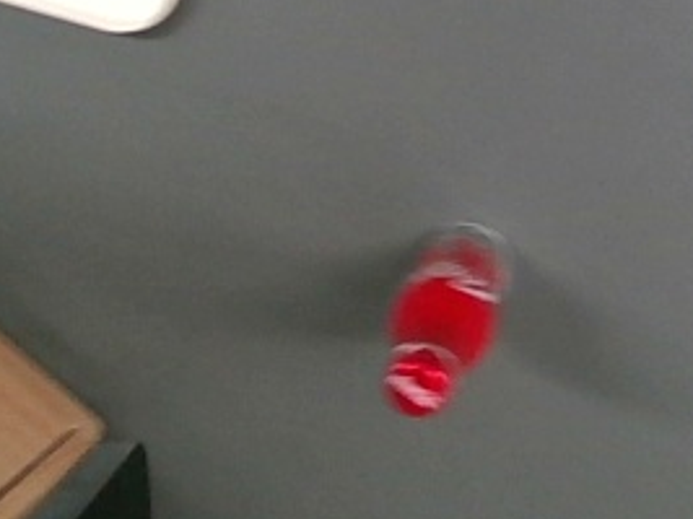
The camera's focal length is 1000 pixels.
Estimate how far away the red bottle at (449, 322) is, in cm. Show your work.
Actual size ≈ 5.3 cm
Edges: (393, 304), (491, 336)
Size in pixels = √((491 − 393)² + (336 − 304)²) = 103 px
Distance = focal length × actual size ÷ size in pixels = 1000 × 5.3 ÷ 103 = 51.5 cm
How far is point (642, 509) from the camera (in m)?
0.647
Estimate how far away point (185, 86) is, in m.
0.620
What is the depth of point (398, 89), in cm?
61.2
